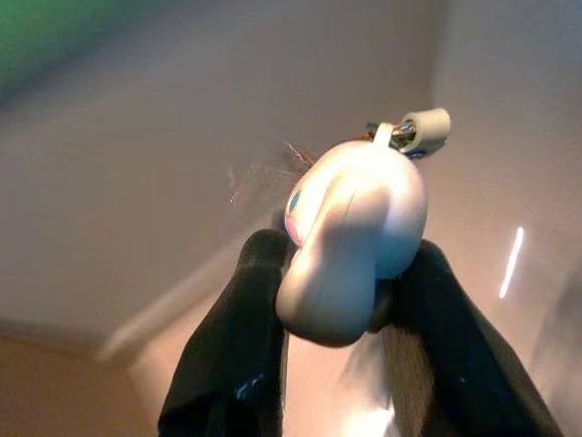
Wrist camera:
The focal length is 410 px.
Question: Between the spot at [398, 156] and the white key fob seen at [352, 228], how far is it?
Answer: I get 1.9 cm.

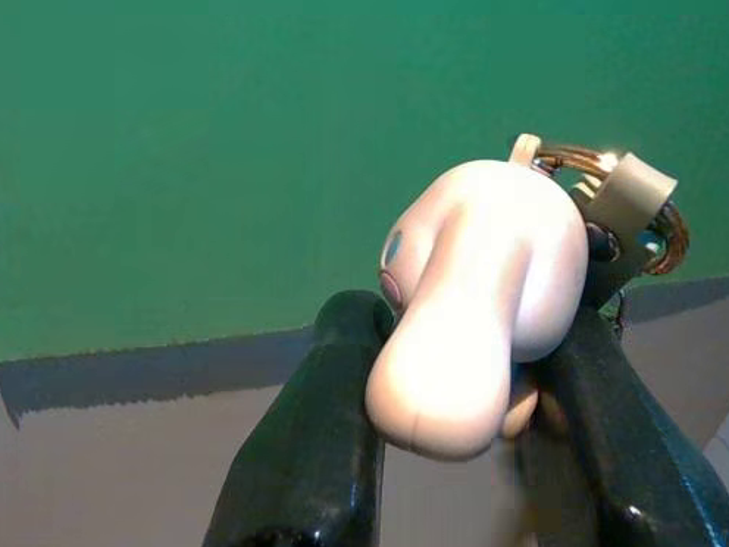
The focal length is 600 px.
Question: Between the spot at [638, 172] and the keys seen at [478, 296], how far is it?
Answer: I get 2.9 cm.

